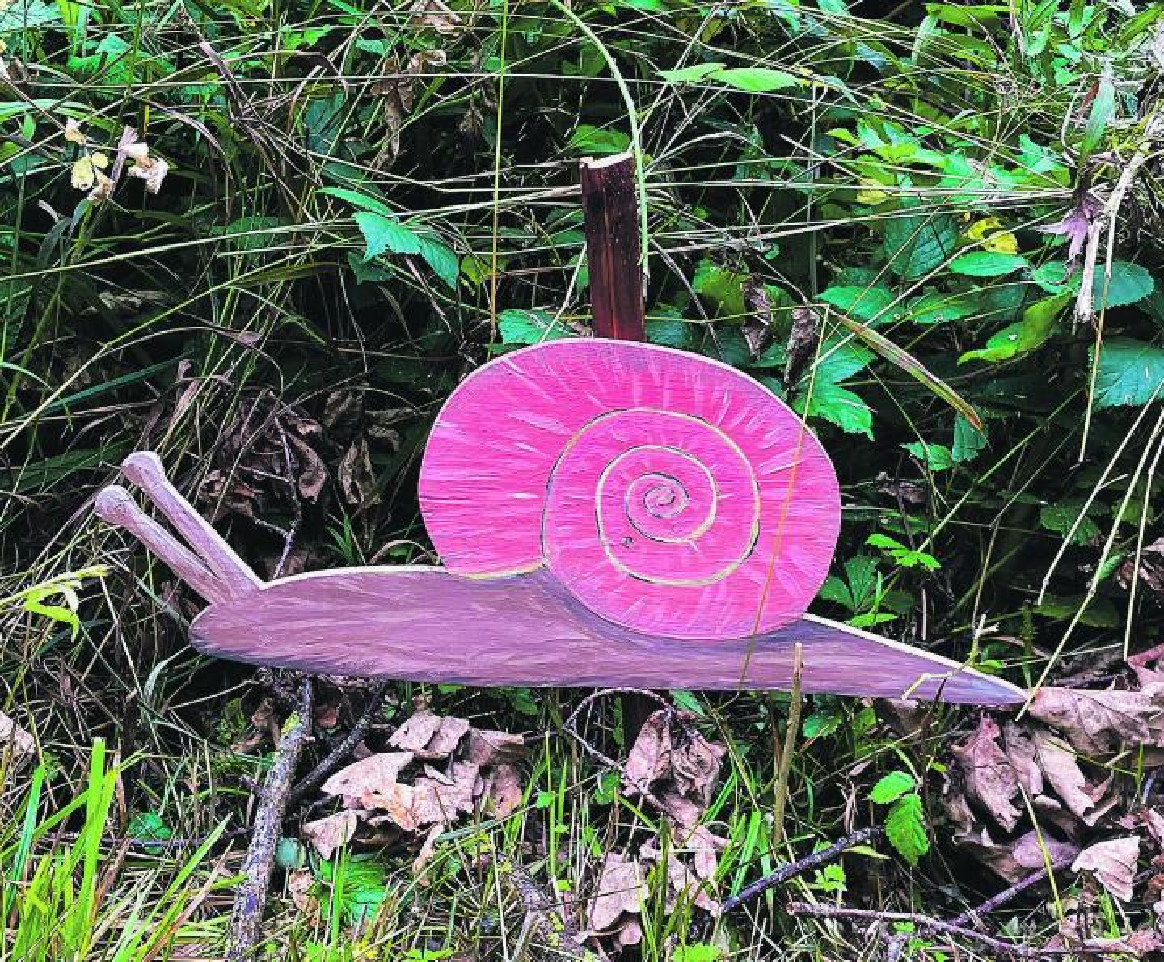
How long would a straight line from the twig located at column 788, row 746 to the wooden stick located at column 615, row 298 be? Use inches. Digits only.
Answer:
12.2
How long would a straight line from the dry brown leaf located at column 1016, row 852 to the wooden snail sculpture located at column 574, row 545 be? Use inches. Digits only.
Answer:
14.6
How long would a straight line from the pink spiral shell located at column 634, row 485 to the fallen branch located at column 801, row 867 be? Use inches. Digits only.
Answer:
11.1
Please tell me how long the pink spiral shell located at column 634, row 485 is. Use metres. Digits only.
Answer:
0.266
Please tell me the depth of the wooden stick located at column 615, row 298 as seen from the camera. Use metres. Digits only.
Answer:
1.049
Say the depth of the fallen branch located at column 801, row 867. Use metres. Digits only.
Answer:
1.105
